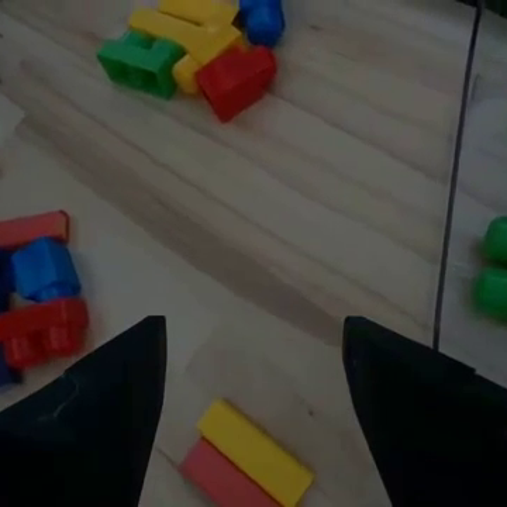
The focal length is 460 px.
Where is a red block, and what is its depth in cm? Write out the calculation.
Location: (234, 79)
Opposite edges: (207, 99), (273, 54)
Apparent size = √((273 − 207)² + (99 − 54)²) = 80 px
True size ≈ 6.0 cm
Distance from the camera = focal length × true size / apparent size = 460 × 6.0 / 80 = 34.5 cm
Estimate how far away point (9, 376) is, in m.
0.336
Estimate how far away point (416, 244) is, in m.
0.301
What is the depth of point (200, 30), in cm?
36.4
